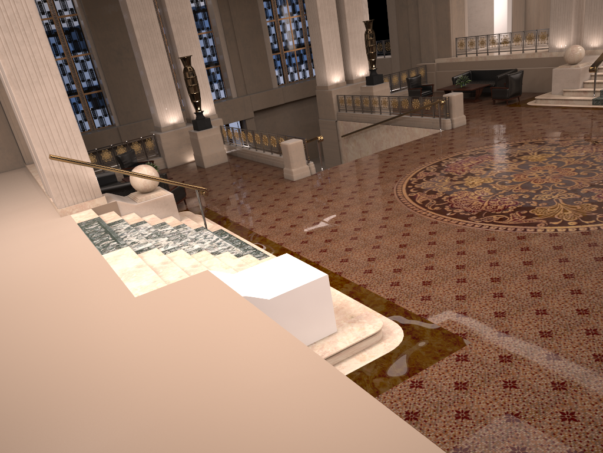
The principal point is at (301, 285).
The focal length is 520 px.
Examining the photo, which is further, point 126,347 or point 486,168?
point 486,168

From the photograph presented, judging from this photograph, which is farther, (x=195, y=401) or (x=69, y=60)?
(x=69, y=60)

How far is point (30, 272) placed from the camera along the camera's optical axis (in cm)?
613

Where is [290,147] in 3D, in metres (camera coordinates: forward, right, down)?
(11.17, -0.25, -2.99)

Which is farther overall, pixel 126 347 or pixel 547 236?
pixel 547 236

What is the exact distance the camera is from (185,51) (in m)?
14.5

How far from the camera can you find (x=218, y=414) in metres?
3.22

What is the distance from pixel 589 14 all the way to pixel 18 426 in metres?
16.4

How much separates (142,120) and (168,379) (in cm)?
1942

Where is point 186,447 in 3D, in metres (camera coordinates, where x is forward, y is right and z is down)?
(3.00, -0.66, 0.93)

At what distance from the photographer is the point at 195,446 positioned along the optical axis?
9.82 feet

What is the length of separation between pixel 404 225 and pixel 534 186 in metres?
2.45

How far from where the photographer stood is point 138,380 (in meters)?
3.71

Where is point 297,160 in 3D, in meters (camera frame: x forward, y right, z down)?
(11.36, -0.08, -2.74)

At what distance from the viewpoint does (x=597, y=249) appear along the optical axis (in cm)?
633

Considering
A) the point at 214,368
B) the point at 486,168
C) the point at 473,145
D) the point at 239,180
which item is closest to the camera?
the point at 214,368

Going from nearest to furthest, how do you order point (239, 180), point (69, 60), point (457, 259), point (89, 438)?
point (89, 438)
point (457, 259)
point (239, 180)
point (69, 60)

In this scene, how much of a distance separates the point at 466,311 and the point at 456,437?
1888mm

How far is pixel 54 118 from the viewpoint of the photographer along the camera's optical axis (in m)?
7.72

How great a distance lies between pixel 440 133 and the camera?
517 inches

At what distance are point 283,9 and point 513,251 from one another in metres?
20.5

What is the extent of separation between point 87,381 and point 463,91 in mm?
16532

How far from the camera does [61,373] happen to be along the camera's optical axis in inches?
156
